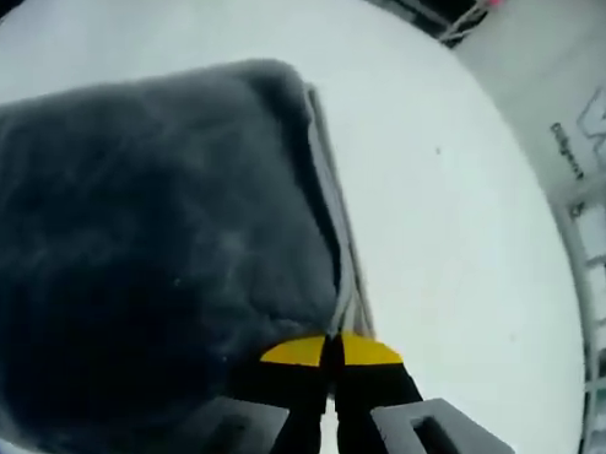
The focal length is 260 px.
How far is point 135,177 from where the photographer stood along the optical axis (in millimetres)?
115

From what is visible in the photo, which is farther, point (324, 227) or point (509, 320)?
point (509, 320)

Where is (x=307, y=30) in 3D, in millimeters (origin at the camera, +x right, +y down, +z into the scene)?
(1, -237, 249)

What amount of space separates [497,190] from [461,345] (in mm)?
260

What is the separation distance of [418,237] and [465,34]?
3043mm

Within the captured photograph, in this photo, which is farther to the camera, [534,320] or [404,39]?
[404,39]

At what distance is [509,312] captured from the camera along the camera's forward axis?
0.701 ft

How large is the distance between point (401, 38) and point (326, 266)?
526 millimetres

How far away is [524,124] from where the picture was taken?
64.26 inches

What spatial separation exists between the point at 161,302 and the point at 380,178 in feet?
0.558

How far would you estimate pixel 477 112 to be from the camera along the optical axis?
428 millimetres

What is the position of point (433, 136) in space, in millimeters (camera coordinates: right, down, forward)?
(153, -106, 265)

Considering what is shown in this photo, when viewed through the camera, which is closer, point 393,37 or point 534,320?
point 534,320

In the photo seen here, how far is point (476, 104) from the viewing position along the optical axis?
45.5 centimetres

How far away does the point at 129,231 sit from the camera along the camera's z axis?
0.107 meters

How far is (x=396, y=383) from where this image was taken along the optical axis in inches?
2.85

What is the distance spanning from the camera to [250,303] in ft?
0.392

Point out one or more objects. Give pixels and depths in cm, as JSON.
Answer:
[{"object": "grey towel", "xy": [134, 268], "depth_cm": 10.4}]
